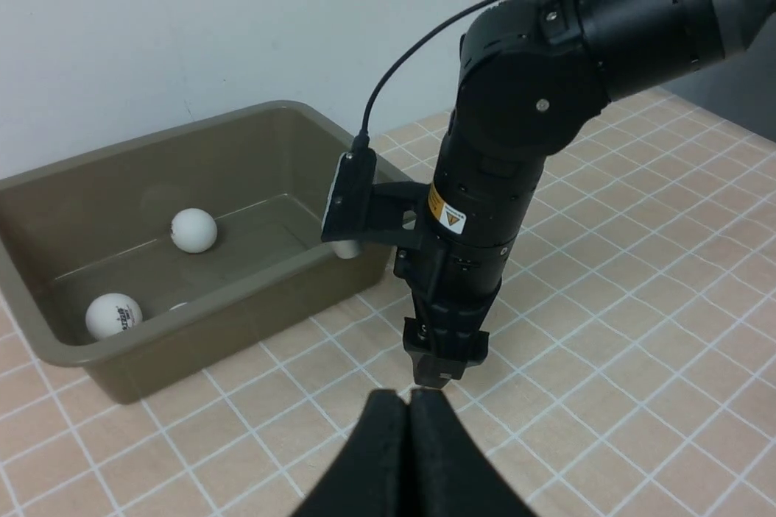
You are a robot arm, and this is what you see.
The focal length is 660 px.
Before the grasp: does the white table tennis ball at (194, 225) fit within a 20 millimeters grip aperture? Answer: no
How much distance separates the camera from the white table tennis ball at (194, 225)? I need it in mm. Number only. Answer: 597
